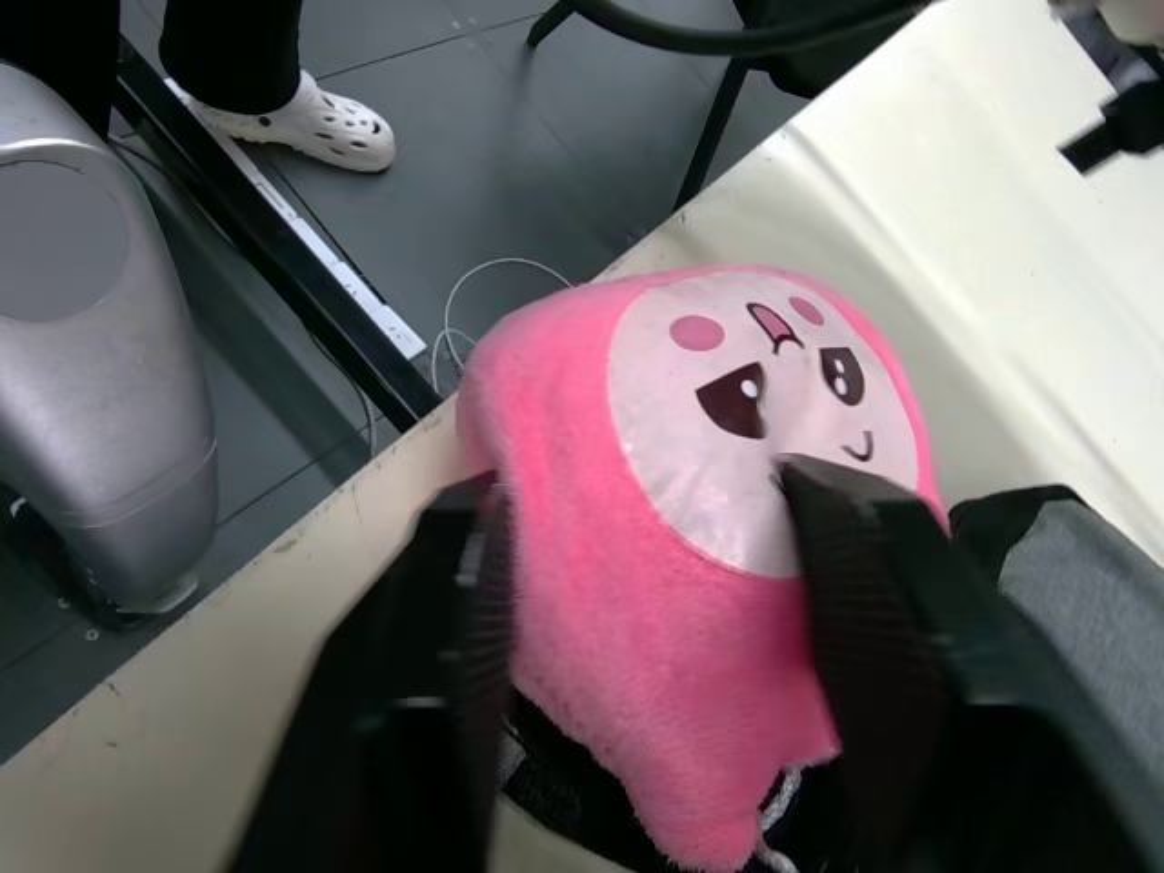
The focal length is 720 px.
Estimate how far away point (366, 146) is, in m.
1.03
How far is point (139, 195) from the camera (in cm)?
26.6
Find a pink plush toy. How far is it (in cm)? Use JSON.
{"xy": [710, 491], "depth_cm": 9.4}
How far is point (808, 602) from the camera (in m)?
0.09
